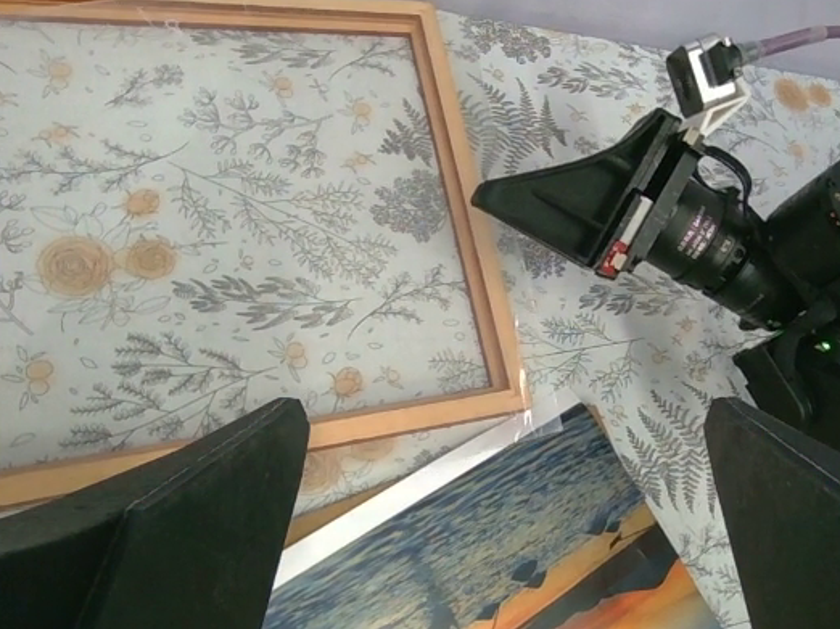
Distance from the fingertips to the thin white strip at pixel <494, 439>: 0.315 metres.
